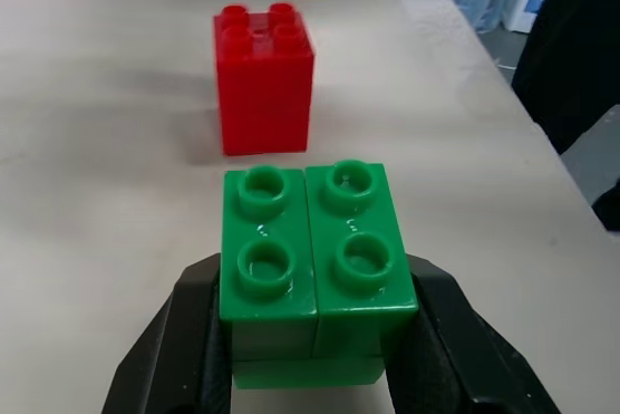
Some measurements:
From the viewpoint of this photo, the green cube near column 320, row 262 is 77mm away.
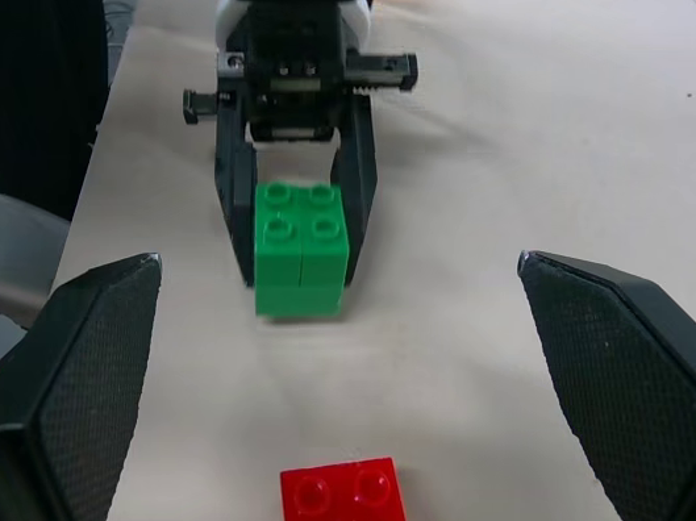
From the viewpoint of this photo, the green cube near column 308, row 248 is 172mm away.
